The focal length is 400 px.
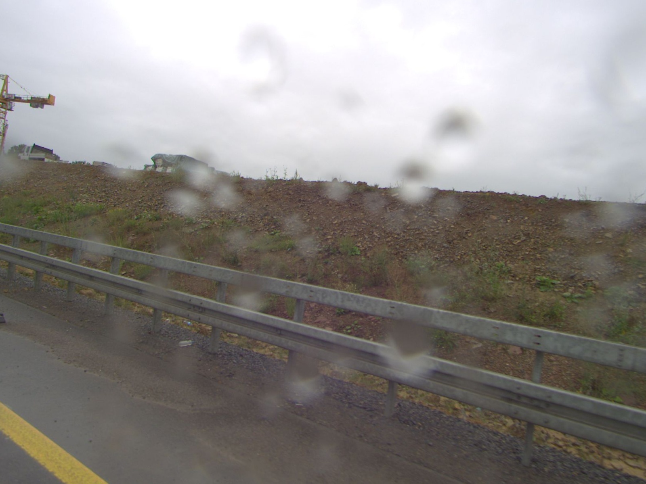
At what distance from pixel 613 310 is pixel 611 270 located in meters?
1.59

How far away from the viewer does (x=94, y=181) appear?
24.3m

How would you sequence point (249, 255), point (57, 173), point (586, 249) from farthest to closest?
point (57, 173) > point (249, 255) > point (586, 249)

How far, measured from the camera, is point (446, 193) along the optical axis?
14364 millimetres

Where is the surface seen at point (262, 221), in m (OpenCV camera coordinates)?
(-2.30, -0.76, 15.17)

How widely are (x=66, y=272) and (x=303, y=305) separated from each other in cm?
450

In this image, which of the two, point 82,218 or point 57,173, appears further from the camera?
point 57,173

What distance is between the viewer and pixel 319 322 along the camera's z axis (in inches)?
357

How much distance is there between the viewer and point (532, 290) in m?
7.71

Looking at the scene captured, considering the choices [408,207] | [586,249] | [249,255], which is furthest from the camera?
[408,207]

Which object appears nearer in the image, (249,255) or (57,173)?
(249,255)

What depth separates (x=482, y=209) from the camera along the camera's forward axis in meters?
12.7

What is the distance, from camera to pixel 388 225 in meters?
13.1

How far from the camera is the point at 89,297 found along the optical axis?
9274 millimetres

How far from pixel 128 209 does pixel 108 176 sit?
827 centimetres

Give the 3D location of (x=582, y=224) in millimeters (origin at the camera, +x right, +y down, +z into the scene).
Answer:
(7173, -461, 10947)

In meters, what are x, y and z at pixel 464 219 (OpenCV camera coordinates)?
(4.40, -0.67, 12.33)

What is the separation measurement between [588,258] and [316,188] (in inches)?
400

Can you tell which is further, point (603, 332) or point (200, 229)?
point (200, 229)

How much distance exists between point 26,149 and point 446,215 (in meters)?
45.4

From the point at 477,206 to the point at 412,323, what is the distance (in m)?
10.1

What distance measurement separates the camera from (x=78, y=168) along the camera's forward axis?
28.0 meters

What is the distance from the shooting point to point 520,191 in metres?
13.1
